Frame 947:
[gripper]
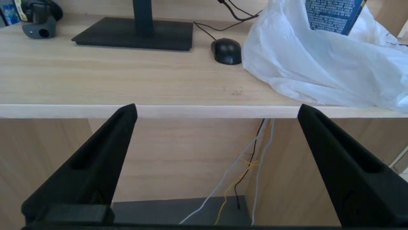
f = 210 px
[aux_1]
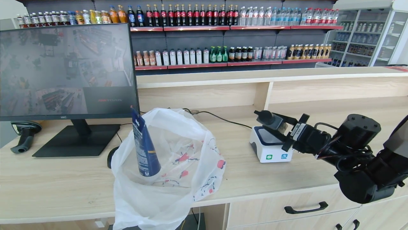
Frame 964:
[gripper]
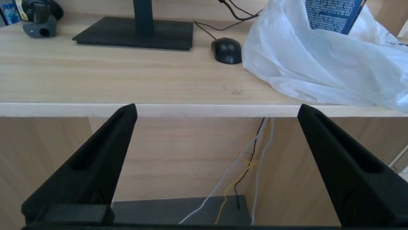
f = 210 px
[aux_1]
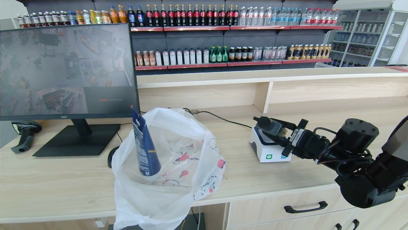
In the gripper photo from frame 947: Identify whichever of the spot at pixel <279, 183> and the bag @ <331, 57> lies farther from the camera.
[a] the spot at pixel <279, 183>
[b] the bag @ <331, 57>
[a]
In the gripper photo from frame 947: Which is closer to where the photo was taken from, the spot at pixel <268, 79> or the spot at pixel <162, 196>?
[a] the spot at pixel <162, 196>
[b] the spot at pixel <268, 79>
[b]
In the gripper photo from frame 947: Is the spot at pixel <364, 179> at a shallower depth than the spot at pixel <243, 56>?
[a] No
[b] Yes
[b]
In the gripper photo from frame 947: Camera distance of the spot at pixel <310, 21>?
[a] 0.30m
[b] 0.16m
[a]
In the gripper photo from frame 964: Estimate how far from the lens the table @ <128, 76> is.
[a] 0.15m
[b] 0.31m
[b]
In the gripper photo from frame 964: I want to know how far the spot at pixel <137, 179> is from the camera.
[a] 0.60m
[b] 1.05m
[b]
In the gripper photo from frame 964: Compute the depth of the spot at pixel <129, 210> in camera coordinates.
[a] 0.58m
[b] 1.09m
[b]
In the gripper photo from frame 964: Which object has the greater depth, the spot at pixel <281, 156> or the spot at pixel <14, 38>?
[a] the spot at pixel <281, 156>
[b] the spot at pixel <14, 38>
[a]
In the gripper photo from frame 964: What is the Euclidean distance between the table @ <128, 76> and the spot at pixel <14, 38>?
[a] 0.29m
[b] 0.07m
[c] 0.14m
[a]
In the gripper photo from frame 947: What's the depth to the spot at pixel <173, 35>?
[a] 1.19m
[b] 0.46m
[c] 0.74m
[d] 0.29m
[b]
